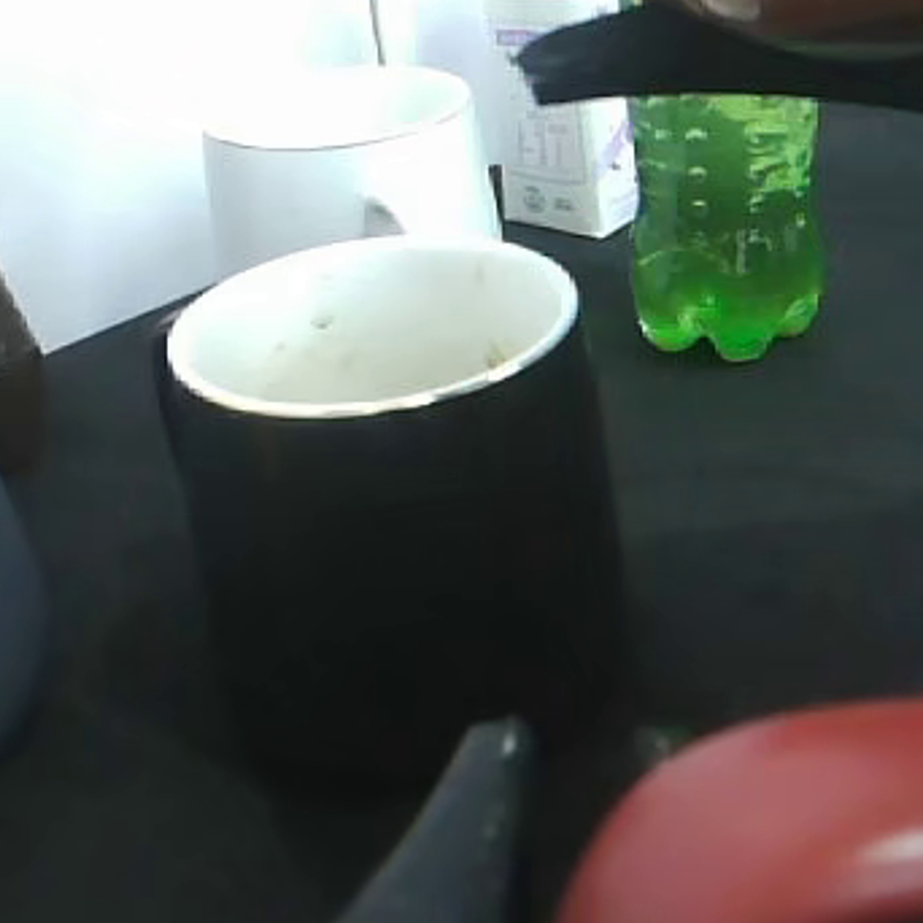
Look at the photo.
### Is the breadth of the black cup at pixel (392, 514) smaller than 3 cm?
nope

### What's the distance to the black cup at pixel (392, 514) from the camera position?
The black cup at pixel (392, 514) has a depth from the camera of 23.0 cm.

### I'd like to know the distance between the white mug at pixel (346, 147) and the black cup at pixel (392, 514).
The 3D distance between the white mug at pixel (346, 147) and the black cup at pixel (392, 514) comes to 16.2 cm.

